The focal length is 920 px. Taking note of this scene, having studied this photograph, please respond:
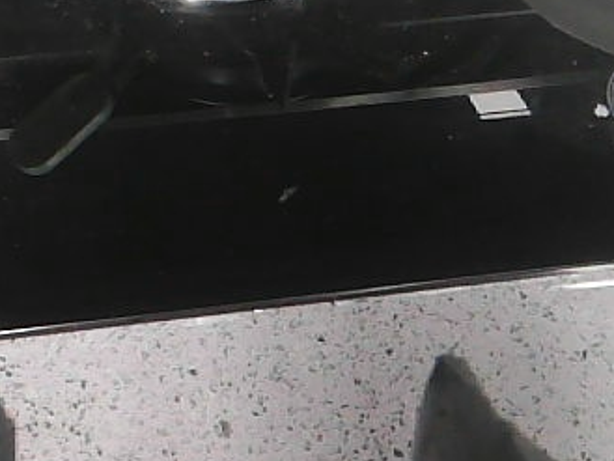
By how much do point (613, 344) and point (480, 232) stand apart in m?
0.062

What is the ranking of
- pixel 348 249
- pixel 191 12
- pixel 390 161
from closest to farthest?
1. pixel 348 249
2. pixel 390 161
3. pixel 191 12

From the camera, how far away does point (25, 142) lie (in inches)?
14.24

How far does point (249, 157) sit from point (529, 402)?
5.51 inches

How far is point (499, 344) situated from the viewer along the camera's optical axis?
0.338 meters

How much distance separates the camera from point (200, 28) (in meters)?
0.403

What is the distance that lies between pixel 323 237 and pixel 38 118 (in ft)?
0.415

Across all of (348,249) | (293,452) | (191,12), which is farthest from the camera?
(191,12)

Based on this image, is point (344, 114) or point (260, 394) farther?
point (344, 114)

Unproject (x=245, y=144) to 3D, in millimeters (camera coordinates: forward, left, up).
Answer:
(371, 25, 35)

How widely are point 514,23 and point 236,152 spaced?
14.4 cm

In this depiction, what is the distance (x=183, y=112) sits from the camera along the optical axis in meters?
0.377

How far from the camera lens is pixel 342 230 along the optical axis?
353mm

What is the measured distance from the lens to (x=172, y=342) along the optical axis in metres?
0.323

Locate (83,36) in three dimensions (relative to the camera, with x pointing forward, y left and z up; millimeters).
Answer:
(395, 97, 84)

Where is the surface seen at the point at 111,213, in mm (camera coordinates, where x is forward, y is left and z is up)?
(347, 75, 6)

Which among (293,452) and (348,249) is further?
(348,249)

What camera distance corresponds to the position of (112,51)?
1.285ft

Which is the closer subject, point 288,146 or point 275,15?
point 288,146

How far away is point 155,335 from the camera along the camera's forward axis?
1.064 ft

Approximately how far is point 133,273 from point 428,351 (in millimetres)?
111

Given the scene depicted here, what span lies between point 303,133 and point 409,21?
0.081 metres

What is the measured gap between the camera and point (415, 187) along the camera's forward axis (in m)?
0.368
